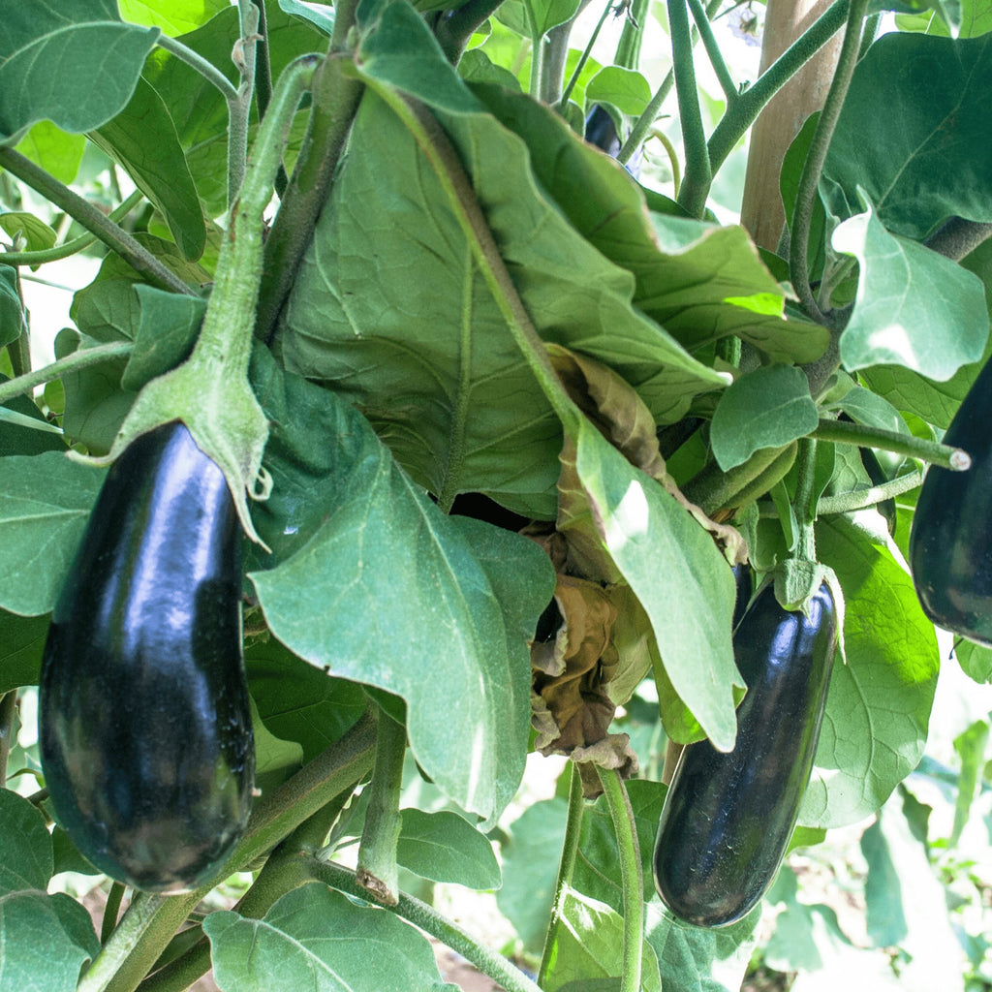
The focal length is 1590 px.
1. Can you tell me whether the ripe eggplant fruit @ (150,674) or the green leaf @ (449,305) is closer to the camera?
The ripe eggplant fruit.
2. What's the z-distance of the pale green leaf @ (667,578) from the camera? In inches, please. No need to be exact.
~24 inches.
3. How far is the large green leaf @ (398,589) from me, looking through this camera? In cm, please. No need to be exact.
~60 centimeters.
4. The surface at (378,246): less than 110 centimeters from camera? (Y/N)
Y.
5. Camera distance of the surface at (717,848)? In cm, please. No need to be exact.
~76 centimeters.
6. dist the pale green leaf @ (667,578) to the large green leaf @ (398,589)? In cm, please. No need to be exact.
~10 centimeters.
